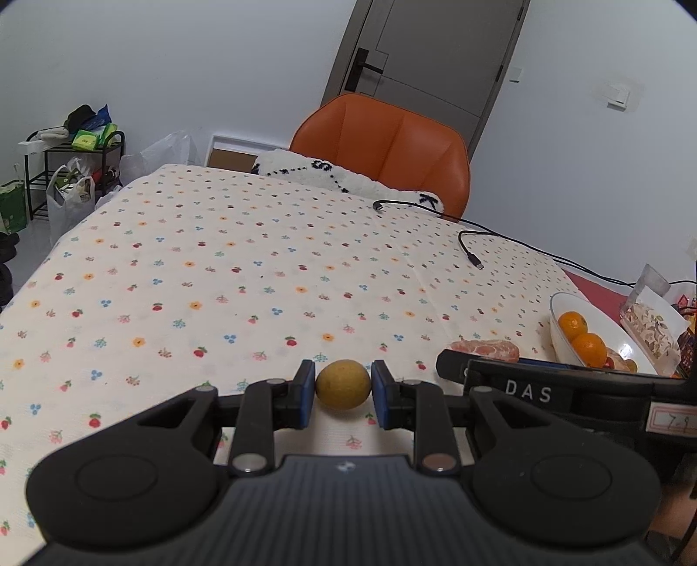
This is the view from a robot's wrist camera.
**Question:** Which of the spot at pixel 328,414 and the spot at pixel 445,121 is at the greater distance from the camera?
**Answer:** The spot at pixel 445,121

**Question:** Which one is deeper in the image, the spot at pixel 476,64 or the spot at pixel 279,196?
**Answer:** The spot at pixel 476,64

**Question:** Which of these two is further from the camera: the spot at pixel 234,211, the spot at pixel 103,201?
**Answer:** The spot at pixel 103,201

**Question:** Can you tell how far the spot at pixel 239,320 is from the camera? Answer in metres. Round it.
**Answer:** 0.20 metres

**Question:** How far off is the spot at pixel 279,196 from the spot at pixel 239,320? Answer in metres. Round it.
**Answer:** 0.23 metres

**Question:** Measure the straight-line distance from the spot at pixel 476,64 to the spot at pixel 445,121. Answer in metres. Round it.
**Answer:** 0.40 metres

